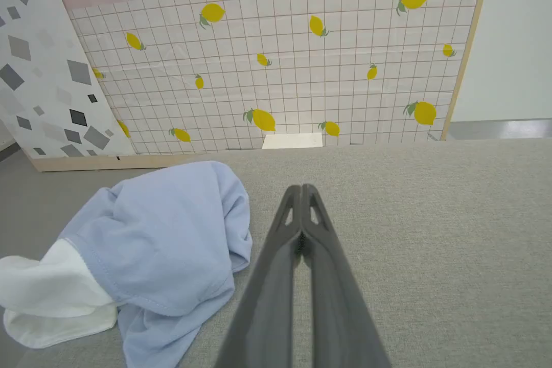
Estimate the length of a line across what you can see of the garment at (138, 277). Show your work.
Real size ≈ 24.6 cm
Endpoints: (36, 349), (248, 201)
Size in pixels = √((248 - 36)² + (349 - 201)²) = 259 px
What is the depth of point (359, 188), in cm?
33.8
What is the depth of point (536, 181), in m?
0.318
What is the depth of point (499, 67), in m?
0.944
